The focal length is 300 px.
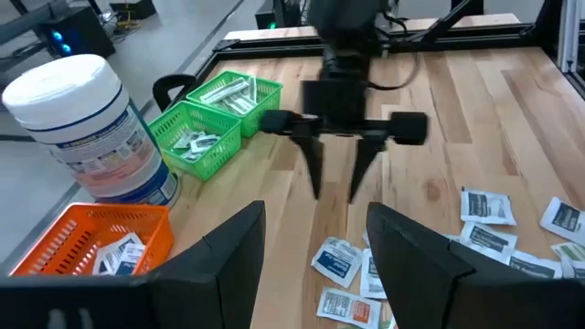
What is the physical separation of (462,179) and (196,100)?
0.469m

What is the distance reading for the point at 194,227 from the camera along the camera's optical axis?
1.343 ft

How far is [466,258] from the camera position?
66 millimetres

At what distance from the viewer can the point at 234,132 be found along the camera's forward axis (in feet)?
1.558

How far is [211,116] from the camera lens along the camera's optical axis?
0.514m

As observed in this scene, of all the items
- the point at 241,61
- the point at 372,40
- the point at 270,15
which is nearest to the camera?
the point at 372,40

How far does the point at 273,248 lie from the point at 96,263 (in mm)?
232

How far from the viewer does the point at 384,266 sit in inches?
3.56

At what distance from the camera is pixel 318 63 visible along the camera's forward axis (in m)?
0.687

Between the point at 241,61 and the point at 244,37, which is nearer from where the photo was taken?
the point at 241,61

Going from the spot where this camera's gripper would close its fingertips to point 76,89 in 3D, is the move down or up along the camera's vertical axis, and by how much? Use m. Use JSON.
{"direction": "up", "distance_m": 0.097}

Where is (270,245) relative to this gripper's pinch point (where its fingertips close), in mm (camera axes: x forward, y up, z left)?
(263, -80, 41)

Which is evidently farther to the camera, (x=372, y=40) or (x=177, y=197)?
(x=177, y=197)

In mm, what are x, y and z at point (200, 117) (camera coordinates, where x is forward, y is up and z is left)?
(537, 90, 170)

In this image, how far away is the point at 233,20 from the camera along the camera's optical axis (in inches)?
138.29

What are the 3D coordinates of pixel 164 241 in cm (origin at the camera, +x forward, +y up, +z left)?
(36.5, -9.3, 16.2)

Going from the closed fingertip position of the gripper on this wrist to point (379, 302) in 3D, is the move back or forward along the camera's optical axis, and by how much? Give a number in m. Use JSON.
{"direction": "forward", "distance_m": 0.195}

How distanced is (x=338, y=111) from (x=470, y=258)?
9.67 inches

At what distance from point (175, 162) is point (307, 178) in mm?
209

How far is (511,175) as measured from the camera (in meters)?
0.393

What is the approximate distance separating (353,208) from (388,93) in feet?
0.918

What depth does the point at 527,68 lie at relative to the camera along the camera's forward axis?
0.553m

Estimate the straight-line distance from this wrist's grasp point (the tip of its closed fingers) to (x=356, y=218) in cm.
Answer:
28.5

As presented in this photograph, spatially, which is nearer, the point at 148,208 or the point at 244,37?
the point at 148,208

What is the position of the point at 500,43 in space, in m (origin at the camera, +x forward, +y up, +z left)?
(0.612, 0.258, -0.431)

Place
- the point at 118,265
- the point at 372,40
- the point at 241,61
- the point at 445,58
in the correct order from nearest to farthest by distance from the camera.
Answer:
the point at 372,40 → the point at 118,265 → the point at 445,58 → the point at 241,61

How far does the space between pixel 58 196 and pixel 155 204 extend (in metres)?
1.911
